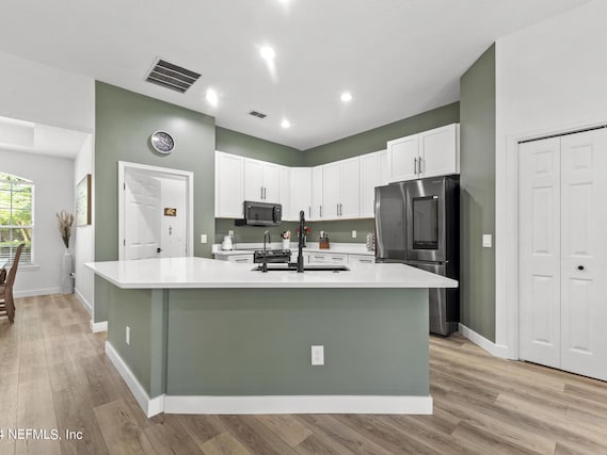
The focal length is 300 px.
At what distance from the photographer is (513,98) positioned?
2.80m

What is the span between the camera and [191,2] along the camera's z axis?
237 cm

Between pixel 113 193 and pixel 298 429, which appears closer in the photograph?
pixel 298 429

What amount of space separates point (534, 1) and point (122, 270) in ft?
12.4

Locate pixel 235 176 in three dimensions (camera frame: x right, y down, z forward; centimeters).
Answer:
(-112, -85, 502)

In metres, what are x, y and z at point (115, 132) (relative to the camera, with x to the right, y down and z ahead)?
(-2.31, -1.17, 3.76)

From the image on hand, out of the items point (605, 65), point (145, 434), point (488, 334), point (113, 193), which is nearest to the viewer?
point (145, 434)

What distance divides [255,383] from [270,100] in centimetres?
345

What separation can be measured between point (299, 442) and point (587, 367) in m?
2.43

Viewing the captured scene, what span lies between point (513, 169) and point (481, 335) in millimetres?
1655

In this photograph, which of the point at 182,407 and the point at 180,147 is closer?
the point at 182,407

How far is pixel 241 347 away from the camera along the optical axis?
193 cm

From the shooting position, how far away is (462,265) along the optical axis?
3.43 meters

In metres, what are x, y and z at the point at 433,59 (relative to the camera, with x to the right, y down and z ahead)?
(1.35, -1.75, 3.14)

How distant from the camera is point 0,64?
10.0 ft

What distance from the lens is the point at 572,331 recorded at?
8.18 ft

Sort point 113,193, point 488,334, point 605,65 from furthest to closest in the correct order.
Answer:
point 113,193, point 488,334, point 605,65

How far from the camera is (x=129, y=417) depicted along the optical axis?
1.89 m

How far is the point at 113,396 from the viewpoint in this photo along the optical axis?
2.13 metres

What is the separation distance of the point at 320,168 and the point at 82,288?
4512 mm

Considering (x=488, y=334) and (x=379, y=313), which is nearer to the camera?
(x=379, y=313)

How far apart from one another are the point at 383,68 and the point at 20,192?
6.74 meters

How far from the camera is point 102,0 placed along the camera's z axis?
92.8 inches
